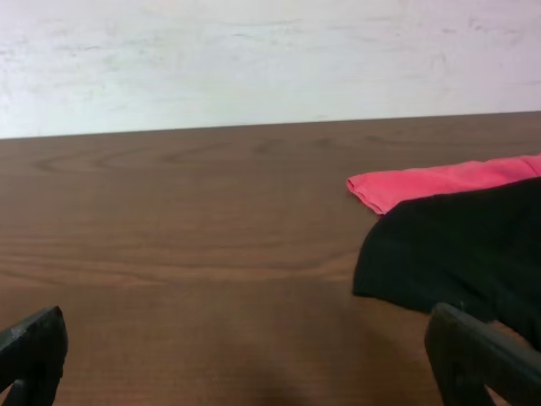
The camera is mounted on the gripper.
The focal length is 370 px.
Prompt: Distance from the jaw tips to the black fabric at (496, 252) along the approach axis?
(A) 8 inches
(B) 4 inches
(C) 15 inches
(D) 2 inches
Response: (A)

Prompt: How far to the side of the end effector does the black fabric lie?
(A) 9 inches to the right
(B) 9 inches to the left
Response: (A)

